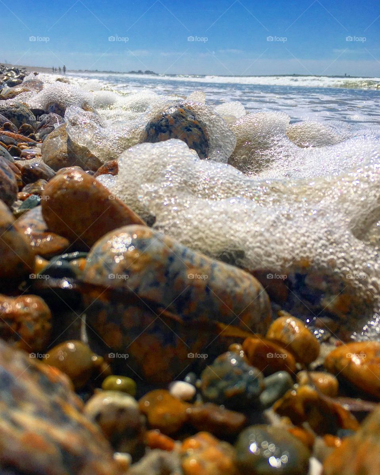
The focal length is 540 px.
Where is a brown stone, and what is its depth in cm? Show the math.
Position in the image: (82, 208)
Edge pixels: (42, 195), (143, 223)
Span in pixels = sqrt((143 - 42)^2 + (223 - 195)^2) = 105 px
True span: about 7.5 cm
Depth = focal length * true span / span in pixels = 540 * 7.5 / 105 = 38.6 cm
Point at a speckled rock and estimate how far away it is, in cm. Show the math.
Position in the image: (166, 299)
Edge pixels: (85, 280), (265, 328)
Span in pixels = sqrt((265 - 85)^2 + (328 - 280)^2) = 186 px
True span: about 10.9 cm
Depth = focal length * true span / span in pixels = 540 * 10.9 / 186 = 31.6 cm
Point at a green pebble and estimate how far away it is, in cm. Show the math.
Position in the image: (119, 384)
Edge pixels: (102, 382), (135, 387)
Span in pixels = sqrt((135 - 102)^2 + (387 - 382)^2) = 33 px
True span: about 1.8 cm
Depth = focal length * true span / span in pixels = 540 * 1.8 / 33 = 29.5 cm
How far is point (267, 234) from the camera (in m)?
0.41
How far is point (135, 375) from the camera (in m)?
0.31
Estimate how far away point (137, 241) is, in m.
0.31
